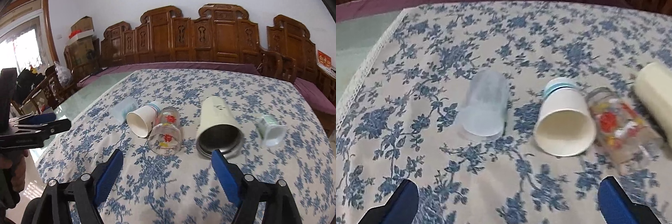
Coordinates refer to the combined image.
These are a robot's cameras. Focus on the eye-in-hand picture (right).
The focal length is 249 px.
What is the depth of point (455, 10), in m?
0.615
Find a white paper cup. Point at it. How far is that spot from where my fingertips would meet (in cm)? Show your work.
Where the fingertips would meet: at (508, 178), depth: about 13.1 cm
White paper cup: at (565, 124), depth: about 27.0 cm
Ahead = object depth - fingertip depth = 27.0 - 13.1 = 13.9 cm
Right of the fingertips: about 6.3 cm
Down from the fingertips: about -2.3 cm
Total distance = sqrt(ahead^2 + right^2 + down^2) = sqrt(13.9^2 + 6.3^2 + (-2.3)^2) = 15.4 cm
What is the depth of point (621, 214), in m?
0.088
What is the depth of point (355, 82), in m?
0.401
